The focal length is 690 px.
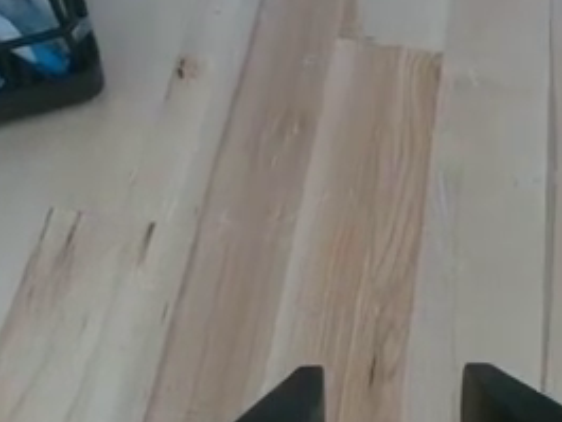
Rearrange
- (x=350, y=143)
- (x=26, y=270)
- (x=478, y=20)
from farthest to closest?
(x=478, y=20) → (x=350, y=143) → (x=26, y=270)

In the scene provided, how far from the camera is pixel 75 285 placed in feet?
0.773

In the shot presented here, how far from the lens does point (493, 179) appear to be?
0.823 feet

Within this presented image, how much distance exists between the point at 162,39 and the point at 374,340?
15.4 centimetres

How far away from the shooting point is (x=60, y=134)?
26.9 centimetres

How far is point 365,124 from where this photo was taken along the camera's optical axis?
0.266m

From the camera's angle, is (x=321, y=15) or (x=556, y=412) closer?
(x=556, y=412)

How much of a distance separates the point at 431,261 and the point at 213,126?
98 millimetres

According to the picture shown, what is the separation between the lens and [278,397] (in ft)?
0.295

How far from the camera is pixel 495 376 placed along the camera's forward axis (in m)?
0.096

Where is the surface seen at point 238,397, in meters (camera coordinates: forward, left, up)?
(0.213, 0.013, -0.059)

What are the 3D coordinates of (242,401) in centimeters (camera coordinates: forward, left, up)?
(21.2, 1.2, -6.0)

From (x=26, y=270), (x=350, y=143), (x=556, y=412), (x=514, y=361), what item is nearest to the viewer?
(x=556, y=412)

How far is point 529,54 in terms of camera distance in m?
0.282

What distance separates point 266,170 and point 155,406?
9.3 cm

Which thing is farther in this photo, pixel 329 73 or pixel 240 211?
pixel 329 73

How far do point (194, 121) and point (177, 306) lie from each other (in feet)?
0.251

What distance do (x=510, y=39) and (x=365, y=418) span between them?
0.563 feet

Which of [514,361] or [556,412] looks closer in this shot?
[556,412]

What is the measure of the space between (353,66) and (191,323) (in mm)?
124

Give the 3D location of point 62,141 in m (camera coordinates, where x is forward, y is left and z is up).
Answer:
(0.267, 0.081, 0.025)

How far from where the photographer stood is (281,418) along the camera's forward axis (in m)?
0.082

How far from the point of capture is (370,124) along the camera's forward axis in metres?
0.266
